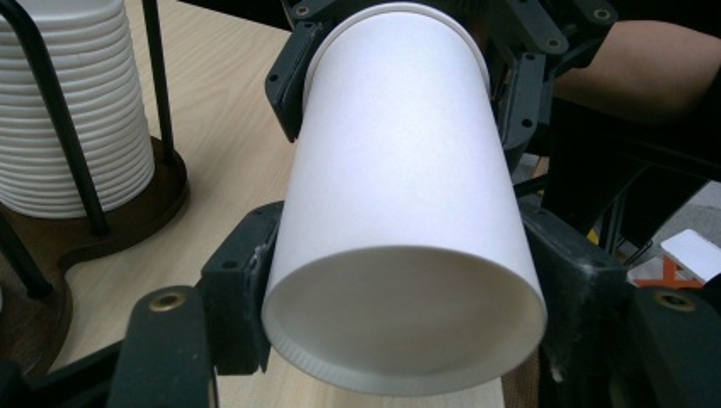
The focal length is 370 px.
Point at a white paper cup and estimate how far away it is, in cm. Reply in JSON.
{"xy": [403, 306], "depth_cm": 6.9}
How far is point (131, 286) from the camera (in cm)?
18.3
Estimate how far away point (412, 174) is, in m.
0.064
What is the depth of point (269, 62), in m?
0.406
